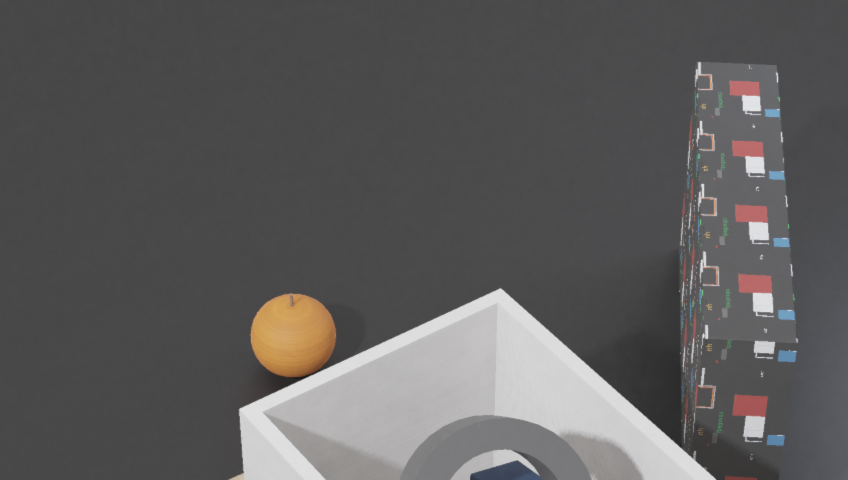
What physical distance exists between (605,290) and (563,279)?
0.113ft

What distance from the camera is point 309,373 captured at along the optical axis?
5.365 ft

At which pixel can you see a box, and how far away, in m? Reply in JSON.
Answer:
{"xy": [736, 276], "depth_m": 1.461}

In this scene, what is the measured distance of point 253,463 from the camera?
1390mm

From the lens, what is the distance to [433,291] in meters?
1.726

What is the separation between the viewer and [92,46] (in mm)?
1988

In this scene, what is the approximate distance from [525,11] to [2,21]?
47.3 centimetres

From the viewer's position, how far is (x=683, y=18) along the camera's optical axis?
2021 millimetres

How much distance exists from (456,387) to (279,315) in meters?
0.195

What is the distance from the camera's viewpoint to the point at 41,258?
69.18 inches

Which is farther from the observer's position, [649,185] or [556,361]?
[649,185]

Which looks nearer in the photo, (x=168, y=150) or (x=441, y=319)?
(x=441, y=319)

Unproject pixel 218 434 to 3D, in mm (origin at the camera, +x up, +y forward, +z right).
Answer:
(-139, 1603, -147)

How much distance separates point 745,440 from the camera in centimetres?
146.7

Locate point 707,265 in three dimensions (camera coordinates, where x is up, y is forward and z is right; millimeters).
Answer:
(-17, 1470, 186)

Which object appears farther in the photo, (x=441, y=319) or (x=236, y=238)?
(x=236, y=238)

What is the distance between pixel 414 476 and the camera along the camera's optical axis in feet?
4.253

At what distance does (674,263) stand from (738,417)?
312 mm
